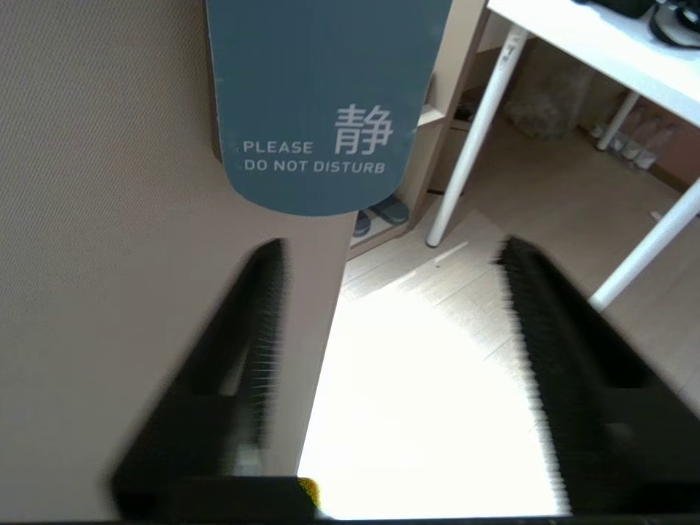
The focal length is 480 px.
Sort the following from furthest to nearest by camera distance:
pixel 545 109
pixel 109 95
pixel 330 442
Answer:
1. pixel 545 109
2. pixel 330 442
3. pixel 109 95

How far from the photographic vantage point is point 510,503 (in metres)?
1.042

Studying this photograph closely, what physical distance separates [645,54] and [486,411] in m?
0.836

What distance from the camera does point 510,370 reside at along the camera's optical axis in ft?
4.105

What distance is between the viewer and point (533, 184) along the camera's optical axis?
1791mm

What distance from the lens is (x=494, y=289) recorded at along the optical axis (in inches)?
55.91

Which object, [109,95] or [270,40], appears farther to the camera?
[109,95]

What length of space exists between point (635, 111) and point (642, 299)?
84.2 cm

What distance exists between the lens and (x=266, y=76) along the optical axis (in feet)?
0.630

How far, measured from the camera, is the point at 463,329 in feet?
4.287

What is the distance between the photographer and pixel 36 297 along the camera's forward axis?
31.2 centimetres

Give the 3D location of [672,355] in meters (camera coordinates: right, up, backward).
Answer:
(0.940, -0.272, -1.361)

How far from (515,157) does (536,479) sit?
124.0cm

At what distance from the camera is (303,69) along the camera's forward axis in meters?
0.192

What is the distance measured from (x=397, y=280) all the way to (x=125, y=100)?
1172 mm

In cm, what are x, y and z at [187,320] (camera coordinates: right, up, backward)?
(-13.4, -4.8, -38.7)

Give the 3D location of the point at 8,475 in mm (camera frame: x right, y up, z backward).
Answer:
(-342, -214, -465)

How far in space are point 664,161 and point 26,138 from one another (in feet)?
7.371

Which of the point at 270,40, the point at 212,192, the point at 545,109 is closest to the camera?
the point at 270,40

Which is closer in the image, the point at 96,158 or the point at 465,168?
the point at 96,158

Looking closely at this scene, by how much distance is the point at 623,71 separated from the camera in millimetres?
829

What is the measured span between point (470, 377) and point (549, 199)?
86.5cm
